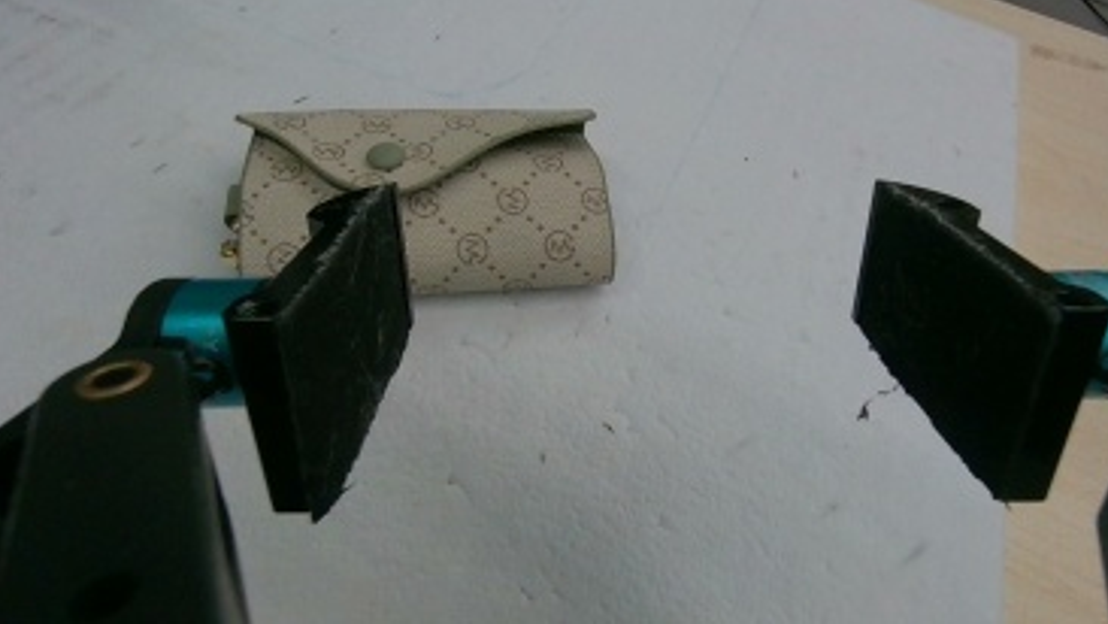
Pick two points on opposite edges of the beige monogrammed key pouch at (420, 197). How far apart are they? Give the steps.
Actual span ~ 5.6 cm
Edge pixels: (420, 110), (420, 295)
Span in the image = 295 - 110 = 185 px
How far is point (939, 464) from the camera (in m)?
0.179
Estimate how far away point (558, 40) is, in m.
0.273
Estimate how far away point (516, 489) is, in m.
0.162
